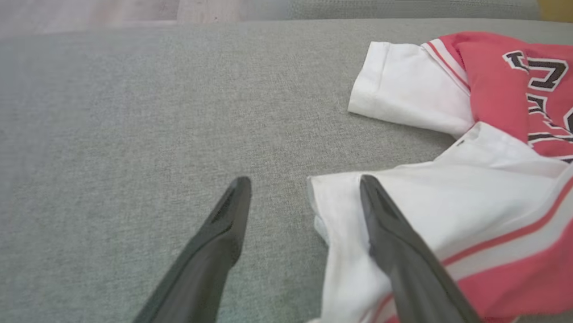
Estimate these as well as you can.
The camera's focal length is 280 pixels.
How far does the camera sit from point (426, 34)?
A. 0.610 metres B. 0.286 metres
B. 0.286 metres
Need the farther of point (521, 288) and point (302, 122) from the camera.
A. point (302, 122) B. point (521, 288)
A. point (302, 122)
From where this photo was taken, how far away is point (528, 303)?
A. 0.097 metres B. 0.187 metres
A. 0.097 metres
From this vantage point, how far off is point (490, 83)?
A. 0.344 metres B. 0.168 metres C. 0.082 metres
B. 0.168 metres
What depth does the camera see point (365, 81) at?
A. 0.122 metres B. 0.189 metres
B. 0.189 metres
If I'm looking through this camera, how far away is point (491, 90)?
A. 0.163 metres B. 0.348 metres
A. 0.163 metres
